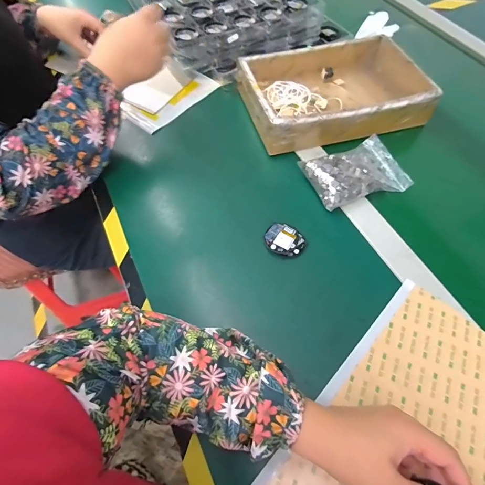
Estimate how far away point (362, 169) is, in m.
0.431
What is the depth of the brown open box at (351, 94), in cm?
52.7
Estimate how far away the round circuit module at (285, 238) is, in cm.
40.6
